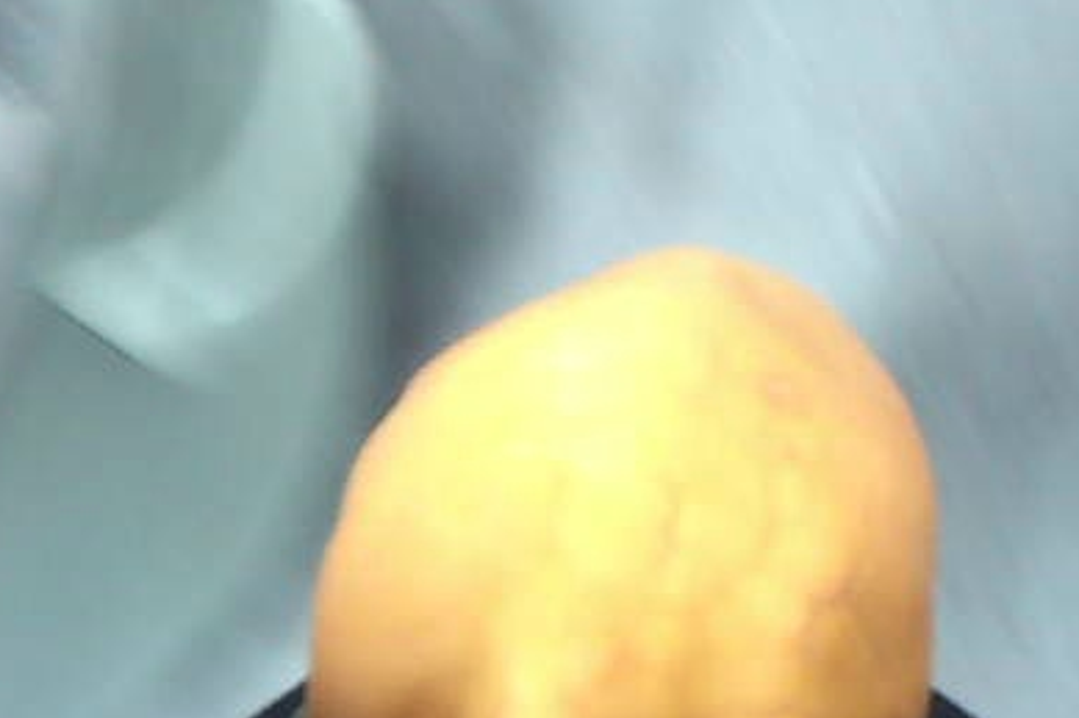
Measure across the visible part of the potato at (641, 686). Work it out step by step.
Real size ≈ 5.0 cm
Edge pixels: (309, 686), (930, 686)
Size in pixels = 930 − 309 = 621 px
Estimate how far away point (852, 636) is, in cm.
9.0
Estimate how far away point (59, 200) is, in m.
0.180
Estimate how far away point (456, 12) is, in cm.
32.6
